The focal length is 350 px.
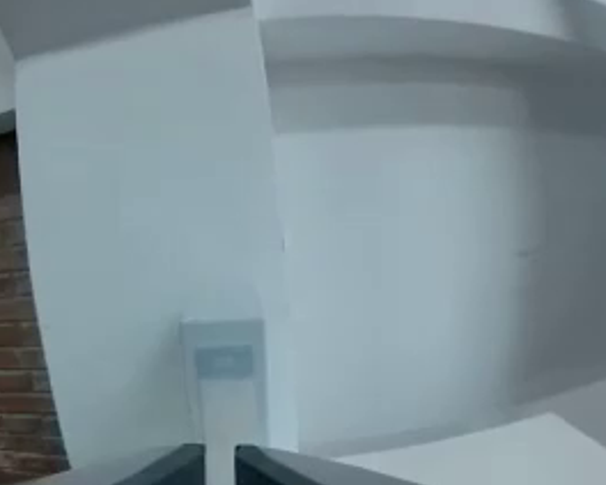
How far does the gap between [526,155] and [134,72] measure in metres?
0.835

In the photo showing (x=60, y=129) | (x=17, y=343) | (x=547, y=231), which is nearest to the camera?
(x=60, y=129)

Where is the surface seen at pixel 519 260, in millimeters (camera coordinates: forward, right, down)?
(782, 511, 35)

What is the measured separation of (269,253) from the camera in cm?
49.7

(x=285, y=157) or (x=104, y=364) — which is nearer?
(x=104, y=364)

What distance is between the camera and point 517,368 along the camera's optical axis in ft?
2.621

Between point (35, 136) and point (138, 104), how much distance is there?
0.593 feet

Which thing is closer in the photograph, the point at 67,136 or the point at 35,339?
the point at 67,136

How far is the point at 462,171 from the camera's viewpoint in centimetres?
74.6

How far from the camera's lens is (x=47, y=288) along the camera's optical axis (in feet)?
1.467

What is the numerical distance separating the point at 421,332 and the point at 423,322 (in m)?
0.021

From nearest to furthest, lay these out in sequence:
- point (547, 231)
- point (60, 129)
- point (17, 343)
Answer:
point (60, 129) < point (17, 343) < point (547, 231)

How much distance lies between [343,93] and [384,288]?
1.331ft

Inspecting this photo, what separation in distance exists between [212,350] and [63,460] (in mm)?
815

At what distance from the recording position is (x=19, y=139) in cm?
43.4

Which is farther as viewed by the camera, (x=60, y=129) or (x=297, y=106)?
(x=297, y=106)

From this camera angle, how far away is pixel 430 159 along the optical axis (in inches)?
28.81

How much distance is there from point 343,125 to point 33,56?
1.905 ft

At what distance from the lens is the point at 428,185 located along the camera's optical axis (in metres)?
0.733

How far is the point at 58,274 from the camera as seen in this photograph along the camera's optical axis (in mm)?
450

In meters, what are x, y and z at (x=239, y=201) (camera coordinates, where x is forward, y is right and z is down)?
(0.489, -0.089, -0.060)

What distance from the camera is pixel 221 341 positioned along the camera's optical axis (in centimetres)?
21.4

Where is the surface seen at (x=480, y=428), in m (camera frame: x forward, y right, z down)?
(0.790, 0.467, 0.453)
